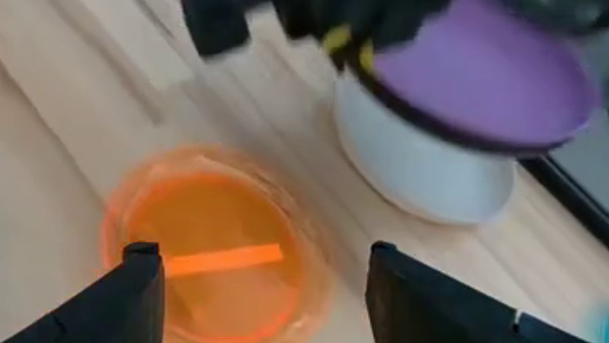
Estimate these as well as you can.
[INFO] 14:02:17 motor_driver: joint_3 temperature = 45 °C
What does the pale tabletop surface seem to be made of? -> It seems to be made of light-coloured wood.
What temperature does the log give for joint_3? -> 45 °C
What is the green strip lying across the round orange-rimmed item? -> The strip is orange, not green.
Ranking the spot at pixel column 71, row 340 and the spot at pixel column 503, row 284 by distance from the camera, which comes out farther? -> spot at pixel column 503, row 284
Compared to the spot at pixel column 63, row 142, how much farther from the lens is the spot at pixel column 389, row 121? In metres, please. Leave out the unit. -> 0.169
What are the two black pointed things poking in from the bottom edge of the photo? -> They appear to be the fingers of the gripper carrying the camera.
